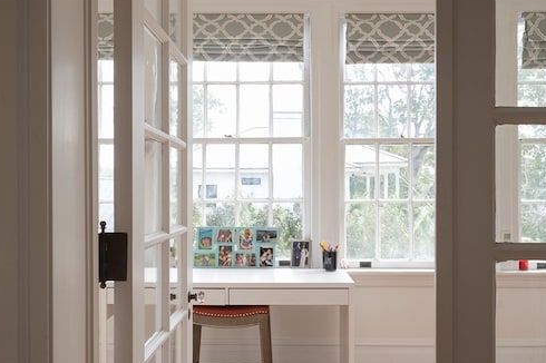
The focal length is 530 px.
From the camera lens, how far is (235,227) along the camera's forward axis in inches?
150

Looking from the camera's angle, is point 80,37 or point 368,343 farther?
point 368,343

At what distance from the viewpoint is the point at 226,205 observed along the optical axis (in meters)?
3.86

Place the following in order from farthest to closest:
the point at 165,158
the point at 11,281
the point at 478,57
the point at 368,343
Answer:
the point at 368,343, the point at 165,158, the point at 478,57, the point at 11,281

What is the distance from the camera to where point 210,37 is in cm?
378

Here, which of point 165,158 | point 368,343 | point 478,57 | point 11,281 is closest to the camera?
point 11,281

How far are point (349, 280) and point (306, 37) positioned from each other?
1.76 m

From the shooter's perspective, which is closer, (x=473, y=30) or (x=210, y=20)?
(x=473, y=30)

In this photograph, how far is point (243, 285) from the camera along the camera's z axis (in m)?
3.17

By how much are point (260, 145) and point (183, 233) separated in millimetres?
2181

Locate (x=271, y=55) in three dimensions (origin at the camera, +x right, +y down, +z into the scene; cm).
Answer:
(-1, -90, 381)

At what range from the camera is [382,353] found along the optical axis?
3697mm

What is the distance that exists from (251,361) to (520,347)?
2.78 meters

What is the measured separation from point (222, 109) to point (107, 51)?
1.11m

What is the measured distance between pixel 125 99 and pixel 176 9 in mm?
700

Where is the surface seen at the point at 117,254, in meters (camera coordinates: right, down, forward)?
(-0.34, 0.16, 1.15)

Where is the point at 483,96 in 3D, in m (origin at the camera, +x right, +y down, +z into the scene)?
(0.46, -0.18, 1.15)

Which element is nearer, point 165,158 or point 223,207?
point 165,158

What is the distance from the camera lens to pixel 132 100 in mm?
1178

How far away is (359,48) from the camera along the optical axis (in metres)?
3.78

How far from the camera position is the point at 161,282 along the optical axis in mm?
1520

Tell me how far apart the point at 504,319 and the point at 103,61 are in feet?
10.5

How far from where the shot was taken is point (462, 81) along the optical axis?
116 centimetres
